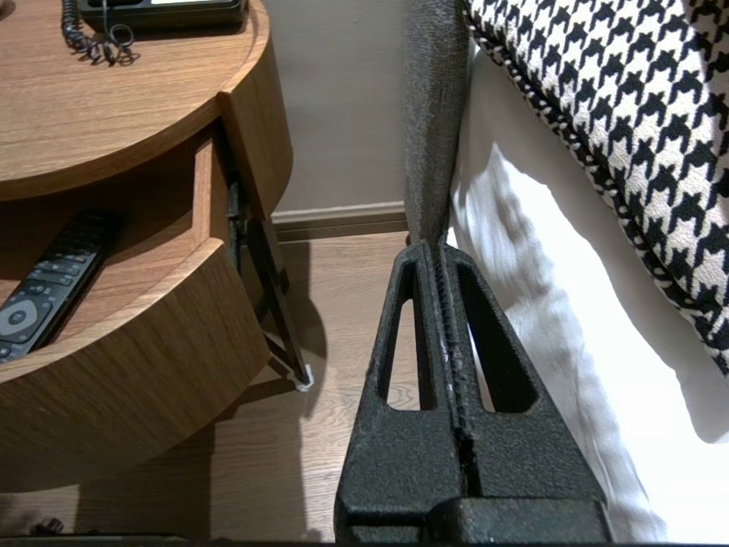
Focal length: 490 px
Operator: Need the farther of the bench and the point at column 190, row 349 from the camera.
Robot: No bench in this image.
Operator: What's the distance from my viewpoint to the point at column 411, row 126, in centimetres? A rough figure will do. Leave out the unit.
Robot: 66
